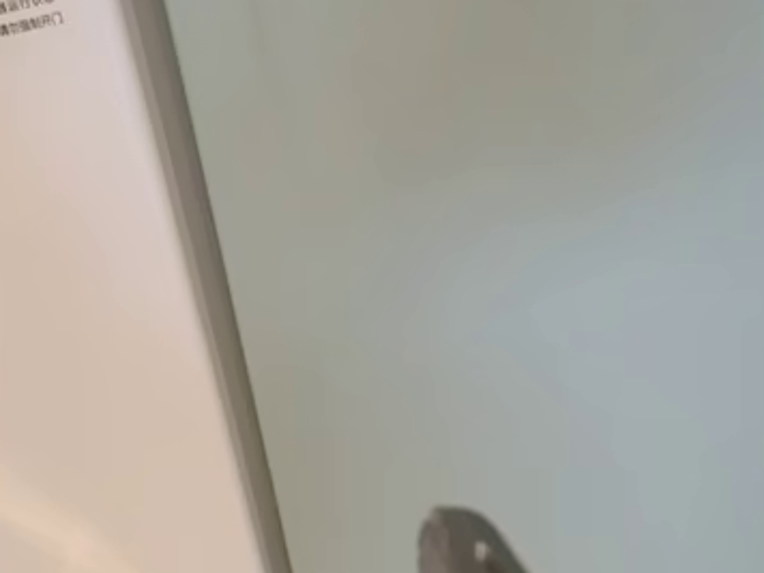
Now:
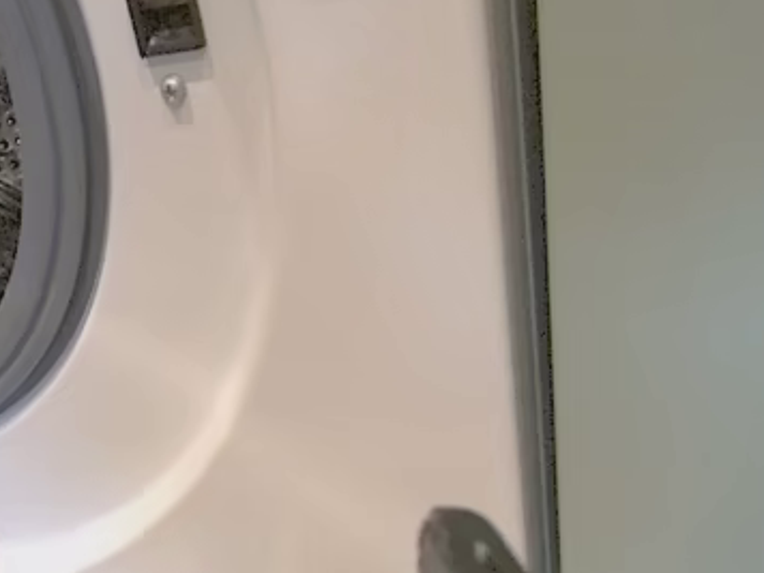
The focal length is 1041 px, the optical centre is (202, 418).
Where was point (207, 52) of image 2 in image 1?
out of view
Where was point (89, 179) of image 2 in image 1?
out of view
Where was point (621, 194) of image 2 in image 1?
[272, 208]
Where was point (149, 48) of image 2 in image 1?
out of view
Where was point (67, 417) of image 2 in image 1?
out of view
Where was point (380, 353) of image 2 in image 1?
[98, 362]
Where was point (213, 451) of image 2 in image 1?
out of view
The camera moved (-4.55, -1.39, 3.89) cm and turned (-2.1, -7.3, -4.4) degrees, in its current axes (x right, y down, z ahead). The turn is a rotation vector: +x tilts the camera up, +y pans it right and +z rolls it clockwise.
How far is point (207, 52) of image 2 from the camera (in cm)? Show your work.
In image 1: out of view, so can't triangulate
Estimated depth ≈ 31.0 cm
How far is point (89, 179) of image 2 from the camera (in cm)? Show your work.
In image 1: out of view, so can't triangulate
Estimated depth ≈ 35.3 cm
